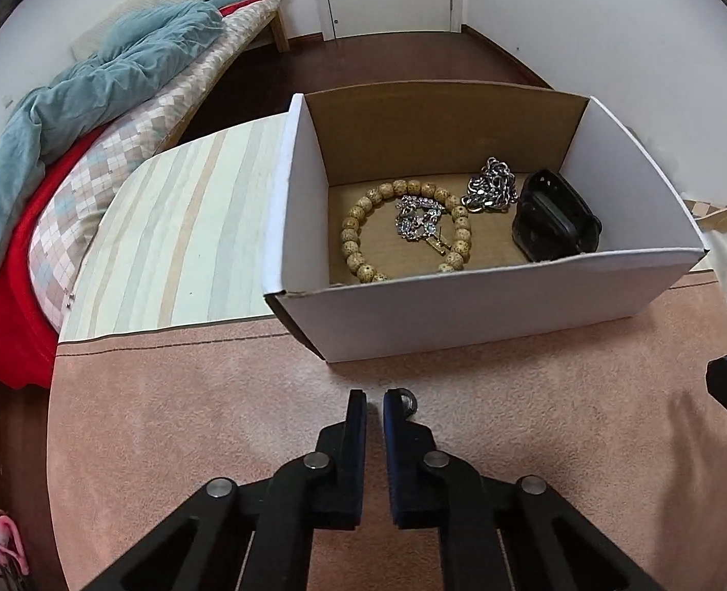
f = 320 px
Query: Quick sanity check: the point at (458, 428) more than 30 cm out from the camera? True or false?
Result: False
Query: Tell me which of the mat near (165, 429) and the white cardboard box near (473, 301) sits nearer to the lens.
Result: white cardboard box
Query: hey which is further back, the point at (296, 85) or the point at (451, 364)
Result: point at (296, 85)
